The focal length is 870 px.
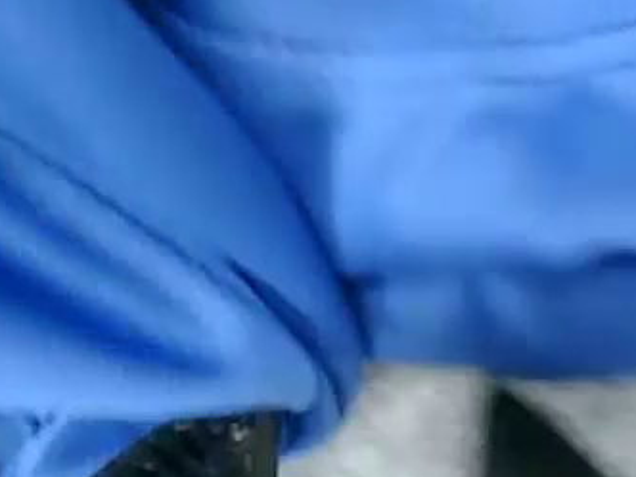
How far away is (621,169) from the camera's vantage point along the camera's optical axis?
5.02 inches

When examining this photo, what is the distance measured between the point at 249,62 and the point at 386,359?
52 millimetres

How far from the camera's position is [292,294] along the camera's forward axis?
13.2cm

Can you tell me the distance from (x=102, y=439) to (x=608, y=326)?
8.4 cm

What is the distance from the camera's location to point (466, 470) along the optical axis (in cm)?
15.7

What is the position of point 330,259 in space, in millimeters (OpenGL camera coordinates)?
(2, -3, -138)

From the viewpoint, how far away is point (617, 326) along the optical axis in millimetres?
136

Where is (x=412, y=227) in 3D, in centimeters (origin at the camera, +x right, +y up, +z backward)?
(1.4, 0.2, -13.2)

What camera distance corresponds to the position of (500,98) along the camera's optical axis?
12.8 centimetres

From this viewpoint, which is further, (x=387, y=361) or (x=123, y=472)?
(x=387, y=361)

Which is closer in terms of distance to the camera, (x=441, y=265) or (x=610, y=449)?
(x=441, y=265)

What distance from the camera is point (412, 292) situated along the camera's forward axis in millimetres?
138

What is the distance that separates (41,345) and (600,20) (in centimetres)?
9.3

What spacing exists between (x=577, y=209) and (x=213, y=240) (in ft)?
0.18

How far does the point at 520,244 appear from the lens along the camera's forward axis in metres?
0.13

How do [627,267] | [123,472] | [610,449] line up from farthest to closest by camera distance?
[610,449] → [627,267] → [123,472]

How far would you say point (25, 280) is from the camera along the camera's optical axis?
0.424ft
